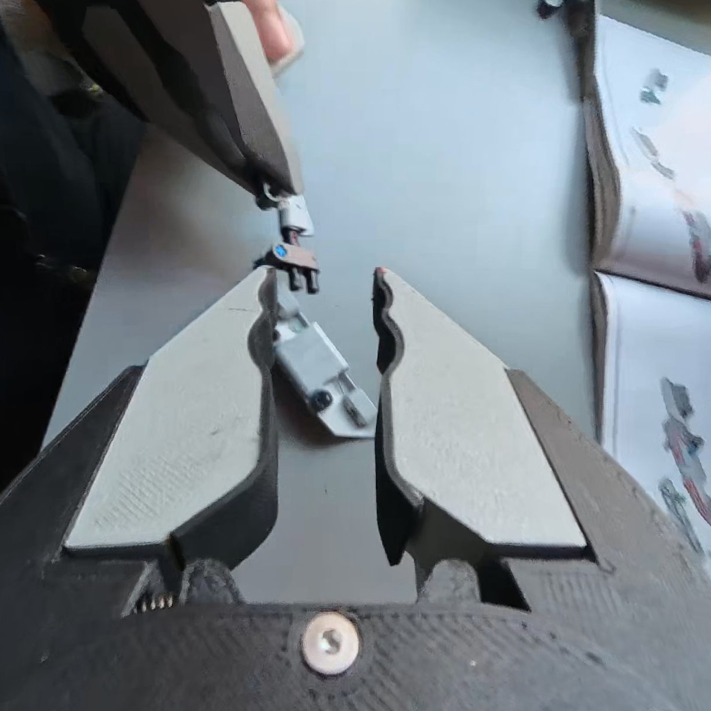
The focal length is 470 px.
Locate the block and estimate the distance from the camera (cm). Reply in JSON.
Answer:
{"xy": [322, 370], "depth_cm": 18.9}

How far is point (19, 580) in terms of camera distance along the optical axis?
5.9 cm

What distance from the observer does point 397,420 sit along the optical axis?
84mm

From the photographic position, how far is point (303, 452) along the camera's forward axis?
195 millimetres

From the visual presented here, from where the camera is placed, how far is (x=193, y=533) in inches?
2.58

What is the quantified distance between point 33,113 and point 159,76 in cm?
17.0

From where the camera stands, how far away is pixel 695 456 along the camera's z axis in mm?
244

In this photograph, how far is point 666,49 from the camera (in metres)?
0.32

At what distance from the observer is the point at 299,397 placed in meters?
0.20

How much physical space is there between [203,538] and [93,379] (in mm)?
140

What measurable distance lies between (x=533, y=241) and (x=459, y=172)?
5.4cm

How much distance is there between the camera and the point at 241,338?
10.1 centimetres

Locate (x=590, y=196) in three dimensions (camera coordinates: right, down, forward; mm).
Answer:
(132, -91, 271)

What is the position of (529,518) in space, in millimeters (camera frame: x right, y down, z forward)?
(24, 23, 71)
